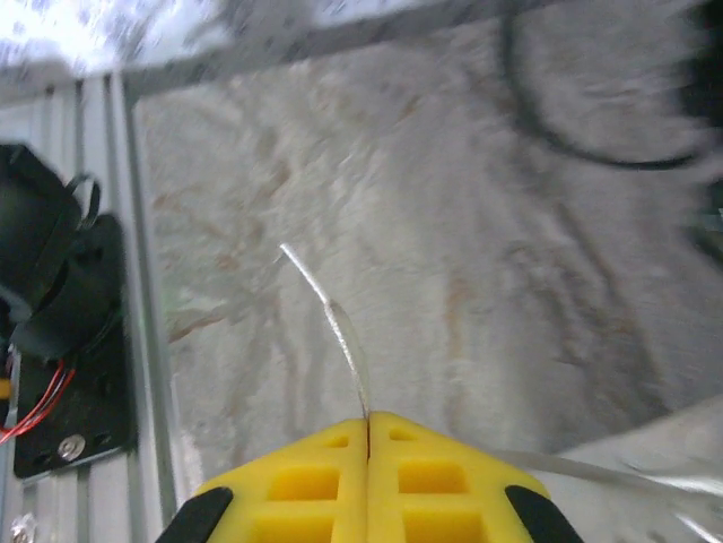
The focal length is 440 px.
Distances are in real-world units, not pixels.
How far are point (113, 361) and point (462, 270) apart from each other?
0.845 ft

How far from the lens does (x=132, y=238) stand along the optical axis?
1.201ft

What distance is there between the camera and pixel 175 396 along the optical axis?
294mm

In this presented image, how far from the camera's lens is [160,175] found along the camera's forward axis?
0.400 meters

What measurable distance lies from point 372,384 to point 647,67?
45.1 cm

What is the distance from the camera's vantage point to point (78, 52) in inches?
18.09

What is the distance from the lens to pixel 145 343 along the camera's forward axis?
0.316 meters

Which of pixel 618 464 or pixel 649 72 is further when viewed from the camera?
pixel 649 72

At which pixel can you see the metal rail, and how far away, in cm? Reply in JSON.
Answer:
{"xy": [147, 283], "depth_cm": 34.2}

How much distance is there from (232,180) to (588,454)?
344 millimetres

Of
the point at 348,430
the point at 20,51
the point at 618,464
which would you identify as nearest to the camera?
the point at 348,430

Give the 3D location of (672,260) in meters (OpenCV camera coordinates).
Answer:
(0.240, -0.009, 0.339)

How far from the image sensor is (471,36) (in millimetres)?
502

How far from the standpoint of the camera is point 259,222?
0.369m

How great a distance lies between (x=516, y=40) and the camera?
0.498m

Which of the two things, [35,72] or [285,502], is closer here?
[285,502]

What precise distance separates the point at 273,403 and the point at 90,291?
142 mm

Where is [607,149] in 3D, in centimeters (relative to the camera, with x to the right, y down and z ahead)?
(22.5, -11.3, 40.4)
